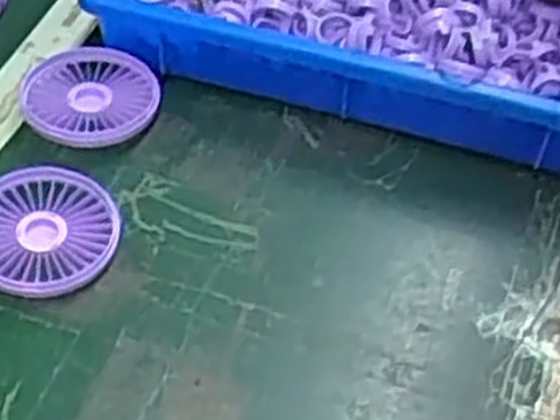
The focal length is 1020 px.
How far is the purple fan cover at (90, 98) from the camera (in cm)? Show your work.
Edges: (18, 97), (161, 97)
Real size ≈ 9.4 cm
Size in the image = 161 − 18 = 143 px
Depth = focal length × real size ÷ size in the image = 1020 × 9.4 ÷ 143 = 67.0 cm
